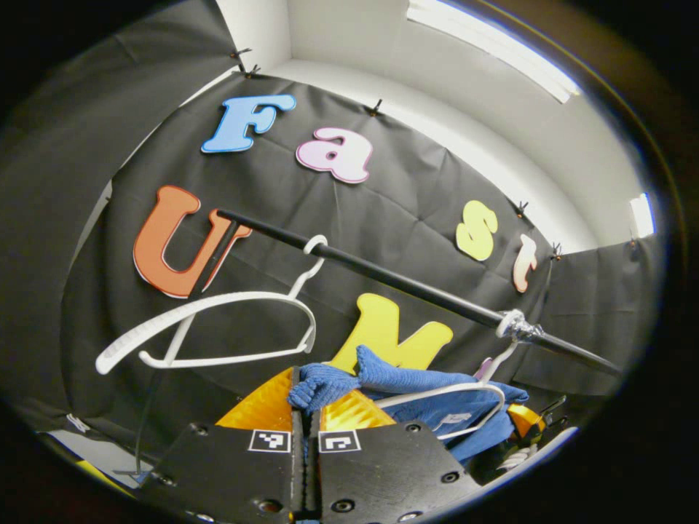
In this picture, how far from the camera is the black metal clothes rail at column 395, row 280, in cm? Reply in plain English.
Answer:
Looks like 22.9 cm.
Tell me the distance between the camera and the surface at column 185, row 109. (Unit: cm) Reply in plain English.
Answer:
It's 45.4 cm away.
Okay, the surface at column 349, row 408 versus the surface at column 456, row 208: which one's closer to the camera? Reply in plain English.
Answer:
The surface at column 349, row 408, it seems.
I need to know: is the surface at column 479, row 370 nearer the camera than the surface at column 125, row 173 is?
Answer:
No
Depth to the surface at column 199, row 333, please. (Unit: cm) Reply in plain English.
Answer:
Its depth is about 47.1 cm.
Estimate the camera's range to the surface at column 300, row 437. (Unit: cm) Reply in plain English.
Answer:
Around 6.3 cm.
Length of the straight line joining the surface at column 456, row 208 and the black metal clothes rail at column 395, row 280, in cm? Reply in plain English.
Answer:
My estimate is 65.1 cm.
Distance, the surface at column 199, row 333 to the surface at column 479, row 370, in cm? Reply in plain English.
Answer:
That's roughly 89.9 cm.
